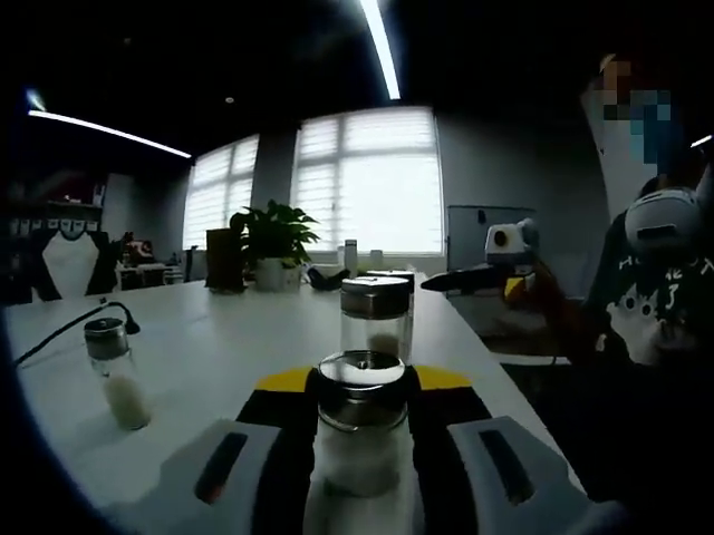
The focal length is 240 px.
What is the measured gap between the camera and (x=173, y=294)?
2.111ft

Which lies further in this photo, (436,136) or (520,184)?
(436,136)

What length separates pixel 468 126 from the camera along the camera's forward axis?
6.966 feet

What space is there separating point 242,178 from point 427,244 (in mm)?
2667

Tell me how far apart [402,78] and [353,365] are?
303.3cm

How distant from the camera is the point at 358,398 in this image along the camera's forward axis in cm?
9.0

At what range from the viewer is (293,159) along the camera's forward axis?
8.702ft

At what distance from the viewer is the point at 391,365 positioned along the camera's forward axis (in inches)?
4.30

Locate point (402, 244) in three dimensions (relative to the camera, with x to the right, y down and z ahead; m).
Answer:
(0.391, -0.223, 2.453)

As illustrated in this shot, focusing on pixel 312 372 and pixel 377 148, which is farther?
pixel 377 148

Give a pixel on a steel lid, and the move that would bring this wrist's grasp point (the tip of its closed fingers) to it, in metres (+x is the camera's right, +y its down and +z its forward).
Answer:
[359, 422], offset (0.000, 0.023, -0.031)

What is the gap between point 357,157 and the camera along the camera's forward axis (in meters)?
2.519

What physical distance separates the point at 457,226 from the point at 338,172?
147.1 centimetres

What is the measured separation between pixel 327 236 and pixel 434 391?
8.637ft

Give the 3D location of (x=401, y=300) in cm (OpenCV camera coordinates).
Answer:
(2.6, 2.5, 17.0)

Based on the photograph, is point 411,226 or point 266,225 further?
point 411,226

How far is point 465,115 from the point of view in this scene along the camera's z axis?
211.5cm

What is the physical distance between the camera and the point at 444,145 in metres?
2.218
